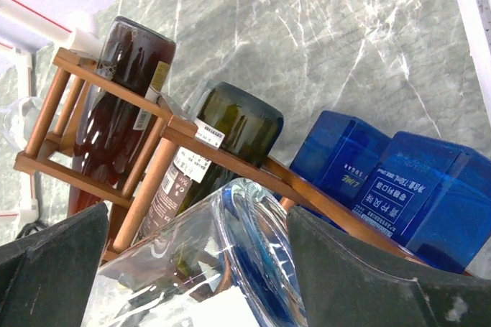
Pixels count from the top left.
Going 10 centimetres along the direction the fingers point: short of the dark red bottle @ (112, 128) still?
Answer: Yes
Which direction, left or right, aligns the end effector with the green bottle @ (235, 123)?
Answer: Right
From where this photo was taken, how far away is the green bottle @ (235, 123)? No need to be exact. Write numbers in words.
Answer: Twenty-six centimetres
Horizontal alignment with the dark red bottle @ (112, 128) requires moving which way, left or right?
Answer: Left
